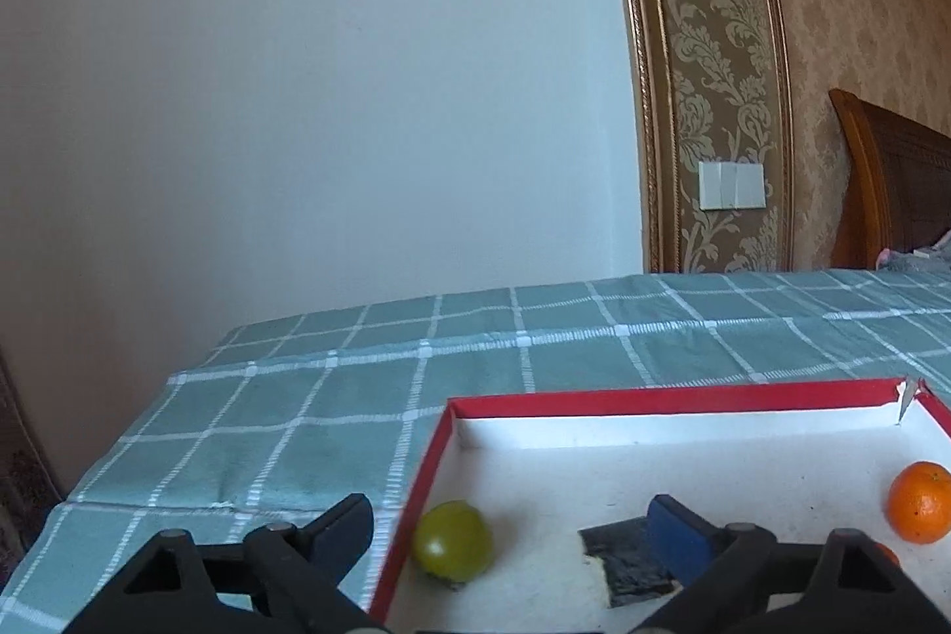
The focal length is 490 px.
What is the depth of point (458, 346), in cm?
44.6
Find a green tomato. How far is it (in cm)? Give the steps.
Location: (453, 547)
Endpoints: (431, 509), (473, 578)
Apparent size = √((473 − 431)² + (578 − 509)²) = 81 px
Physical size ≈ 3.5 cm
Distance from the camera = focal length × physical size / apparent size = 490 × 3.5 / 81 = 21.2 cm
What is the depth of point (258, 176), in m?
0.634
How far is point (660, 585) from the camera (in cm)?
18.6
